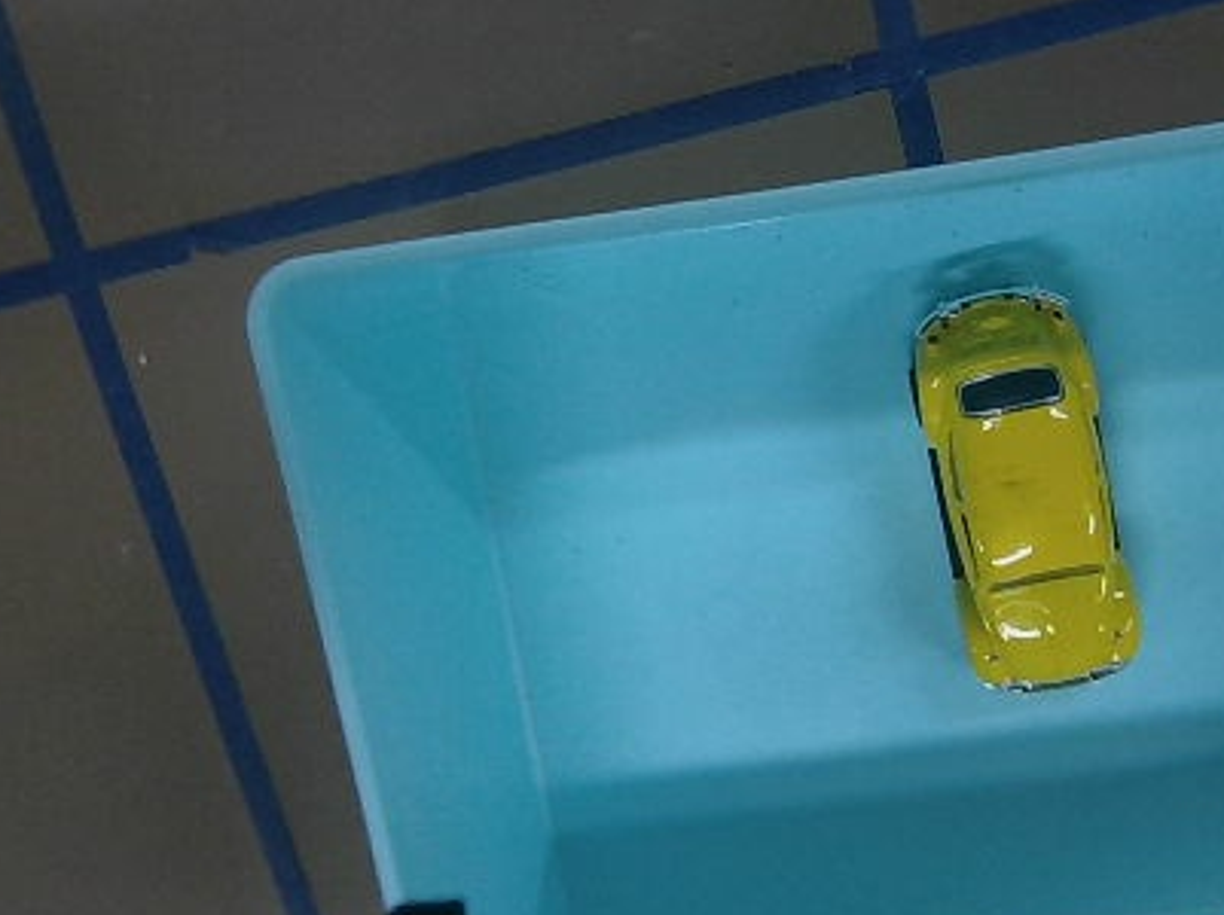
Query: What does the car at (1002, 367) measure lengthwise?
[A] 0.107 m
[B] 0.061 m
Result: A
